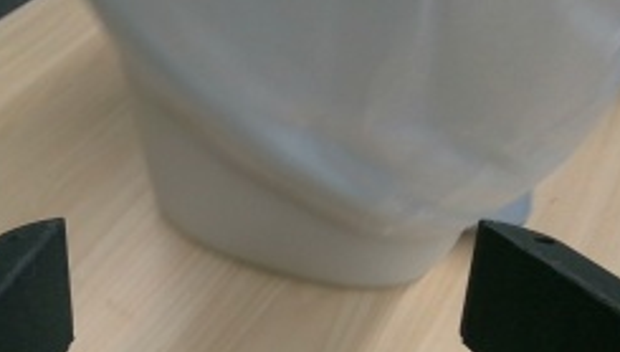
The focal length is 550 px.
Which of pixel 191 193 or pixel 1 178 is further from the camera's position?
pixel 1 178

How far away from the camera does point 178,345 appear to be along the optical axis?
27.0 centimetres

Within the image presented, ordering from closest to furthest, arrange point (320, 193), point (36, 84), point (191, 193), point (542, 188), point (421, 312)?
point (320, 193)
point (191, 193)
point (421, 312)
point (542, 188)
point (36, 84)

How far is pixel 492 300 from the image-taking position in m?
0.10

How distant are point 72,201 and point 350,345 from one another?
18.7cm

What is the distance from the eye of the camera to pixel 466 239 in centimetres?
33.3

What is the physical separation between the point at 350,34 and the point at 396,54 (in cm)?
1.5

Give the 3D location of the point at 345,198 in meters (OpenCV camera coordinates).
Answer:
(0.013, 0.009, 0.218)

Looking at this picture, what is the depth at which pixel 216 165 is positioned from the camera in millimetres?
246

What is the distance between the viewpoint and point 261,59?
0.18 meters

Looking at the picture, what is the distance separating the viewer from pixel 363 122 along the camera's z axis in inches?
7.51

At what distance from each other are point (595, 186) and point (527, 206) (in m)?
0.08

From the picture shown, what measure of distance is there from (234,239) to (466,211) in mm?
122

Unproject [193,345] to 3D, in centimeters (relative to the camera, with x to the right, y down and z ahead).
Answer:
(-6.0, 8.7, 27.1)

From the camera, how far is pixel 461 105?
0.18 meters

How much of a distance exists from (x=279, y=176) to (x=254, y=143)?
0.02m

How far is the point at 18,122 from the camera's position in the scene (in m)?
0.36

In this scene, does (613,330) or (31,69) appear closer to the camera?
(613,330)

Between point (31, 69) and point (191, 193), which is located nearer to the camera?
point (191, 193)

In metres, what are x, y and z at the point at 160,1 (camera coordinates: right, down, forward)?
(-0.048, -0.056, 0.174)

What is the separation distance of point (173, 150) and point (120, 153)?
0.12 m

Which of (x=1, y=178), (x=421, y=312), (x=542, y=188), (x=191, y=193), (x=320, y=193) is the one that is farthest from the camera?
(x=542, y=188)

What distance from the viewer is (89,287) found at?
28.6 cm
